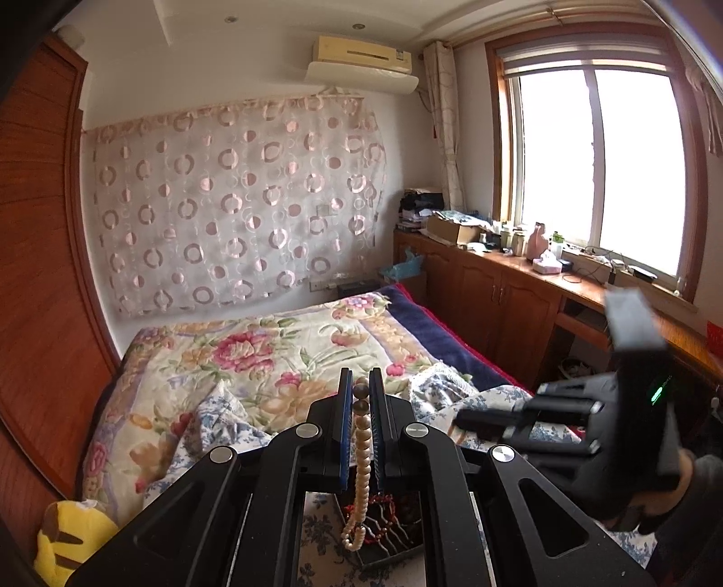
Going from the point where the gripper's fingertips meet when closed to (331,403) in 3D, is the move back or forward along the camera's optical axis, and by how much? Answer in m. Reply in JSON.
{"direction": "back", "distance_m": 0.034}

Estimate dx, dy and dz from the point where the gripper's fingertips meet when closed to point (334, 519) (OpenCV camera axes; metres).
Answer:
(-0.033, 0.228, 0.138)

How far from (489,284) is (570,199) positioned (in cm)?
82.7

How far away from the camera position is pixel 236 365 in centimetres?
100.4

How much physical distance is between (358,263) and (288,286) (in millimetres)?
594

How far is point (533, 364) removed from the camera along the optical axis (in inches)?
50.51

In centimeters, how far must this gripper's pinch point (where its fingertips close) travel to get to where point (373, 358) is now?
94.0

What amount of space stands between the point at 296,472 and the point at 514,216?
7.104 ft

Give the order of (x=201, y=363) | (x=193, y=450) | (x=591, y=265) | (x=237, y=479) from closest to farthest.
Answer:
(x=237, y=479), (x=193, y=450), (x=201, y=363), (x=591, y=265)

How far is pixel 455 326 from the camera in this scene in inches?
72.18

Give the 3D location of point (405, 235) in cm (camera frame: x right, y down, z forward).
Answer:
(35.4, -57.9, 216.0)

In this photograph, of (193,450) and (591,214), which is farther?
(591,214)

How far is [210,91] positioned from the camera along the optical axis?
4.199ft

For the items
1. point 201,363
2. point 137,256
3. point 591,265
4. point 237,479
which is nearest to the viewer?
point 237,479

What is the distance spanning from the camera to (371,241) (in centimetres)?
221.0

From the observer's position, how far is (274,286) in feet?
6.729

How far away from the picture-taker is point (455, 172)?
190.4cm

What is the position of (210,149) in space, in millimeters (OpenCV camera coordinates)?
(-1024, -1070, 1460)

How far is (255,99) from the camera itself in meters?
1.441

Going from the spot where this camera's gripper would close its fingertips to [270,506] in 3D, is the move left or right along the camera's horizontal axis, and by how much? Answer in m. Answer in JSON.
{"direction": "left", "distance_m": 0.020}

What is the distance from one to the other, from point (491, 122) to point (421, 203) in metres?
0.880

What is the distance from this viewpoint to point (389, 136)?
195.0 centimetres

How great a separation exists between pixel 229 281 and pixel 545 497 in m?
2.108

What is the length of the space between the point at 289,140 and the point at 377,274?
4.205 feet

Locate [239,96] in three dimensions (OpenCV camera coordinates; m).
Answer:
(-0.853, -1.478, 1.394)

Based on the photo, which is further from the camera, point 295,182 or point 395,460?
point 295,182

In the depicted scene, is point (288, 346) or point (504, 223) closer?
point (288, 346)
